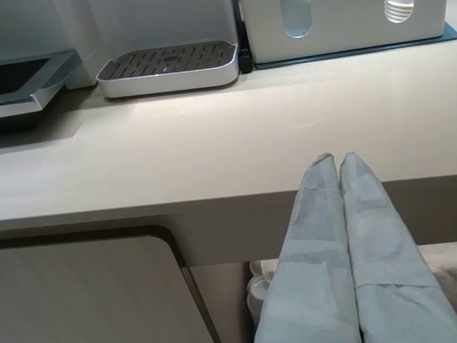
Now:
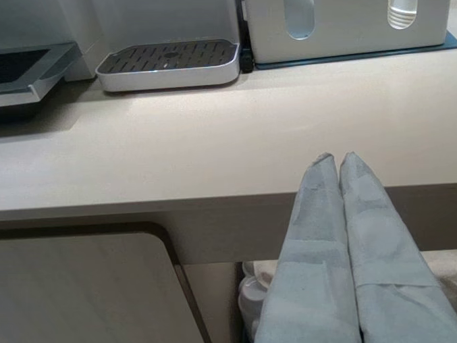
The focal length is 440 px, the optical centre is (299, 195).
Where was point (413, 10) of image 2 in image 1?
[410, 3]
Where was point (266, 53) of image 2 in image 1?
[264, 52]
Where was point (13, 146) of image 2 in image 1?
[18, 156]
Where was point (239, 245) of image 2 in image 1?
[244, 245]
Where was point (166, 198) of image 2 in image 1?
[170, 200]
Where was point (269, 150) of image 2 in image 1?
[271, 149]
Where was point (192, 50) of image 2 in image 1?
[190, 53]
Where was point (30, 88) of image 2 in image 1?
[32, 98]
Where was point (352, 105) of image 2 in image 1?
[352, 101]
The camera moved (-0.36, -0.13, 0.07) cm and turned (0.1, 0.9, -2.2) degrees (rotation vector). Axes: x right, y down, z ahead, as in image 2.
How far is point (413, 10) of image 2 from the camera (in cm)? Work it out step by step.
Same point in image 1: (410, 3)
Lens distortion: small
Corrected for the turn = (410, 3) rotated by (-0.1, -0.9, 2.2) degrees = (410, 9)
Shift in x = 410 - 413 = -3 px, too small to triangulate
Depth by eye ≈ 59.1 cm
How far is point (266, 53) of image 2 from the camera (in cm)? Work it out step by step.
Same point in image 1: (264, 52)
Lens distortion: small
Corrected for the turn = (264, 52) rotated by (-0.1, -0.9, 2.2) degrees = (263, 51)
Shift in x = 263 - 266 = -3 px, too small to triangulate
Depth by eye ≈ 60.4 cm
